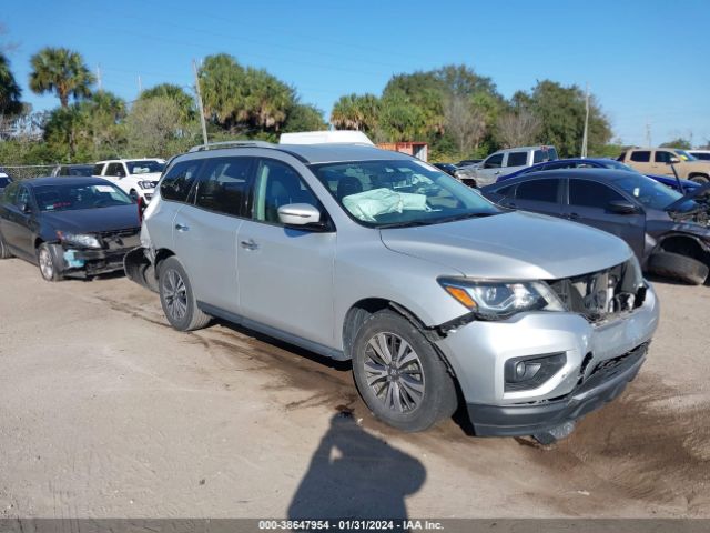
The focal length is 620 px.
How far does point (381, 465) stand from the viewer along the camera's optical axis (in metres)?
3.73

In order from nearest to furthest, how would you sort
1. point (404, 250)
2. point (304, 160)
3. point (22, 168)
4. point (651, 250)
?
point (404, 250) → point (304, 160) → point (651, 250) → point (22, 168)

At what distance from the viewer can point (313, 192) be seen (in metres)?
4.67

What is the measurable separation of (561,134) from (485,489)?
57.4 metres

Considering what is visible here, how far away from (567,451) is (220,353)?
3266mm

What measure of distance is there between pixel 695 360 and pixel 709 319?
1.48 m

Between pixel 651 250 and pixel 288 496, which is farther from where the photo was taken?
pixel 651 250

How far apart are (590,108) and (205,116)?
1392 inches

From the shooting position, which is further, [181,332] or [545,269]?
[181,332]

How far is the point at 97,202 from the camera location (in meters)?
10.2

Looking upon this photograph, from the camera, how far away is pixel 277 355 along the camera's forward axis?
5.75 meters

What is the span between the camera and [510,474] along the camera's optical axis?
3.64 metres

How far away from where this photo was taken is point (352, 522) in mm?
3174

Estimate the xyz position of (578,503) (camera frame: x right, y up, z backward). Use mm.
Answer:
(1192, -1263, -3318)

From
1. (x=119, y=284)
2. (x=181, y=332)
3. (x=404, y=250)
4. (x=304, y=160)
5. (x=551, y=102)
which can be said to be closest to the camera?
(x=404, y=250)

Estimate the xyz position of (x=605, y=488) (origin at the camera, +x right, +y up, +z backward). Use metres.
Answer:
(1.40, -1.23, -3.47)

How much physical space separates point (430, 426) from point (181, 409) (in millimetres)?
1908

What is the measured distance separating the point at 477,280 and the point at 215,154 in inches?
133

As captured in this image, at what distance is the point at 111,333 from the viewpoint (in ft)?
21.9

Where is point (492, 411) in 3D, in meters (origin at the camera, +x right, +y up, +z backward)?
(0.77, -0.82, -3.52)

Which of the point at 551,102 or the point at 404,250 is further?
the point at 551,102

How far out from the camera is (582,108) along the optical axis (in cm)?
5600

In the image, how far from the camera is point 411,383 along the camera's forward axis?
3.91m
